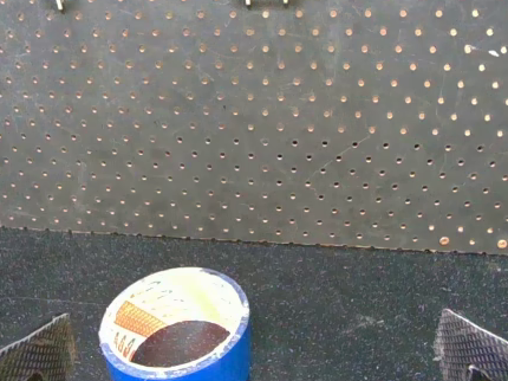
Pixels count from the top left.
Q: Suppose the tape roll gets nudged to the right in the picture; would it end up more centred?
A: yes
Q: To push the tape roll aside, should the gripper travel along the right or left part of the frame?
A: left
Q: Is the part of the pegboard near (395, 116) lost if only the left half of the frame is kept?
A: yes
